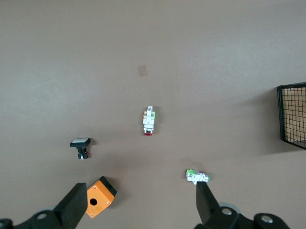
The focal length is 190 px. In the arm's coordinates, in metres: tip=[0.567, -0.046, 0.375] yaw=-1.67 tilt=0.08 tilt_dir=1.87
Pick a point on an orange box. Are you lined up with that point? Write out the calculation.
Orange box: at (99, 197)
Spot straight below the gripper: (161, 121)
Gap right in the picture ≈ -0.172 m
Gap up in the picture ≈ -0.200 m
Picture right, in the arm's axes = (cos(yaw), sin(yaw)) = (cos(-1.67), sin(-1.67)) = (-0.099, -0.995)
Picture up, in the arm's axes = (-sin(yaw), cos(yaw)) = (0.995, -0.099)
Move = gap right × picture right + gap up × picture up = -0.172 × (-0.099, -0.995) + (-0.200) × (0.995, -0.099) = (-0.182, 0.191) m
Goal = tip + move = (0.567, -0.046) + (-0.182, 0.191) = (0.385, 0.145) m
Length of the move = √((-0.182)² + 0.191²) = 0.264 m
Lined up (within 0.02 m)? 0.264 ≥ 0.02, so no
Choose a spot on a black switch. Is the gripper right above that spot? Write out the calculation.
Black switch: at (80, 144)
Spot straight below the gripper: (161, 121)
Gap right in the picture ≈ -0.233 m
Gap up in the picture ≈ -0.059 m
Picture right, in the arm's axes = (cos(yaw), sin(yaw)) = (cos(-1.67), sin(-1.67)) = (-0.099, -0.995)
Picture up, in the arm's axes = (-sin(yaw), cos(yaw)) = (0.995, -0.099)
Move = gap right × picture right + gap up × picture up = -0.233 × (-0.099, -0.995) + (-0.059) × (0.995, -0.099) = (-0.036, 0.238) m
Goal = tip + move = (0.567, -0.046) + (-0.036, 0.238) = (0.531, 0.192) m
Length of the move = √((-0.036)² + 0.238²) = 0.241 m
Lined up (within 0.02 m)? 0.241 ≥ 0.02, so no
